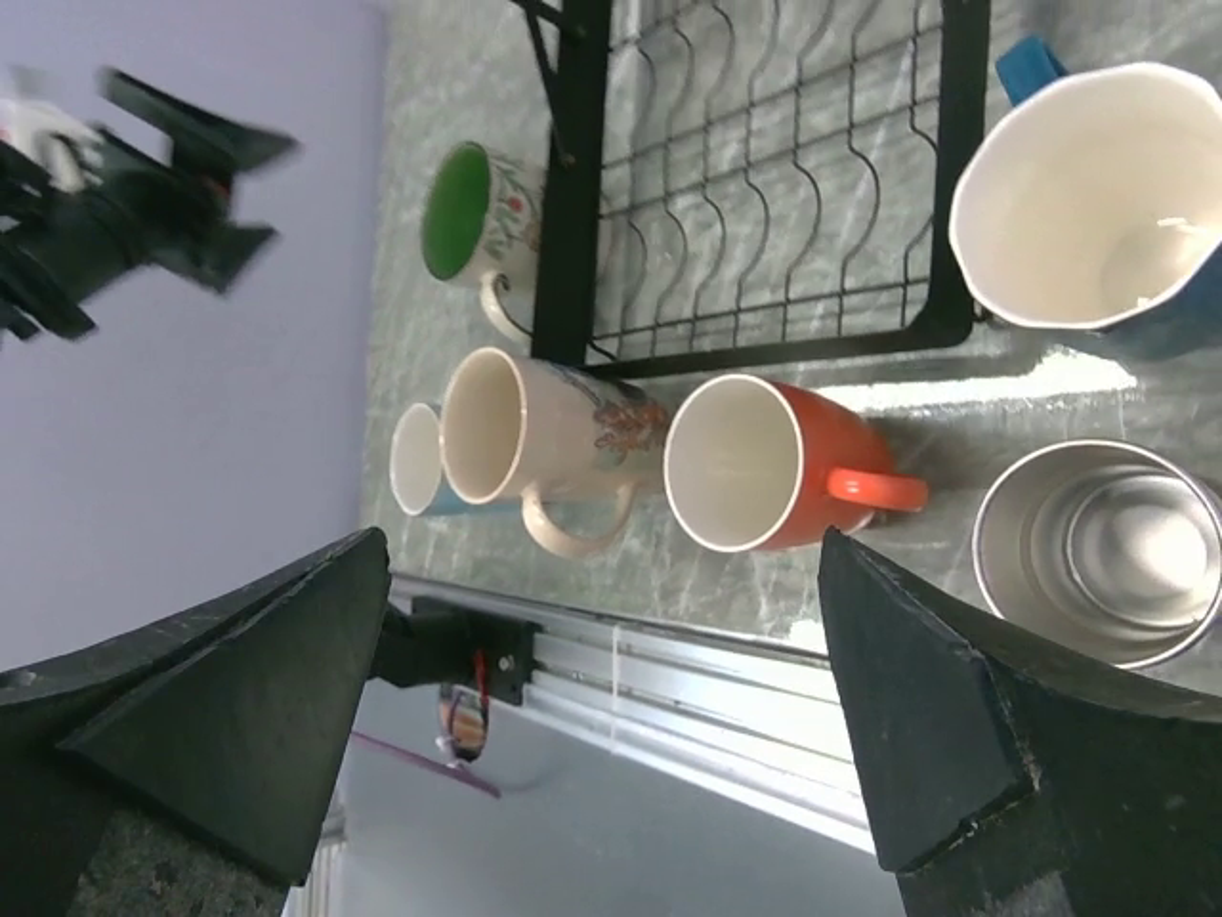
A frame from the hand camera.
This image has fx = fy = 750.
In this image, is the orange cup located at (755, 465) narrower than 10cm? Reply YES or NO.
YES

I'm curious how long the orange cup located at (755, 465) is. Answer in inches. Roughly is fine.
4

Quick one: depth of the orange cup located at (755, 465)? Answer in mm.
398

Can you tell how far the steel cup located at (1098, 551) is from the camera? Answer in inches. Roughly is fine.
12

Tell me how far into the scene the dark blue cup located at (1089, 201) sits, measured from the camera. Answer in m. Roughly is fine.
0.28

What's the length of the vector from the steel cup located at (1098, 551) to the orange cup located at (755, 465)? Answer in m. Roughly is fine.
0.16

